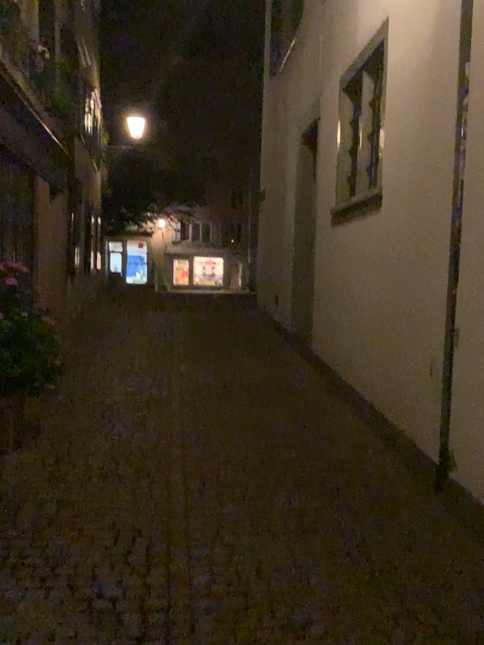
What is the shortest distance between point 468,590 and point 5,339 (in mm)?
3229

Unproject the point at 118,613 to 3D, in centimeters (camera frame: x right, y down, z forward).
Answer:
(-50, 118, 289)

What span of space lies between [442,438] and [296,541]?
42.3 inches

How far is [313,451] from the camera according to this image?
15.9 ft

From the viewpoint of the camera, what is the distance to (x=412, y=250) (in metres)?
4.57

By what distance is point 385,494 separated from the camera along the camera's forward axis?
13.5 ft

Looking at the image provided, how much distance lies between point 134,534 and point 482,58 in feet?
9.91

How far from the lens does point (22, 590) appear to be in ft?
9.96

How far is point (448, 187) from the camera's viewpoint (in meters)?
4.06

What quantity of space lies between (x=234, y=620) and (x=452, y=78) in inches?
122

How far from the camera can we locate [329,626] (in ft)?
9.04

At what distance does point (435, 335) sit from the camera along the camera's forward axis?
13.5ft

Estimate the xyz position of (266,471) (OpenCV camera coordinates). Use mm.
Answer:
(162, 955, 4509)

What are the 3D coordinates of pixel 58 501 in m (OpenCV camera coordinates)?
(-1.02, 1.00, 3.99)

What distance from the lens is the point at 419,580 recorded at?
310 cm

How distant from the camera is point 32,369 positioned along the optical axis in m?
4.86
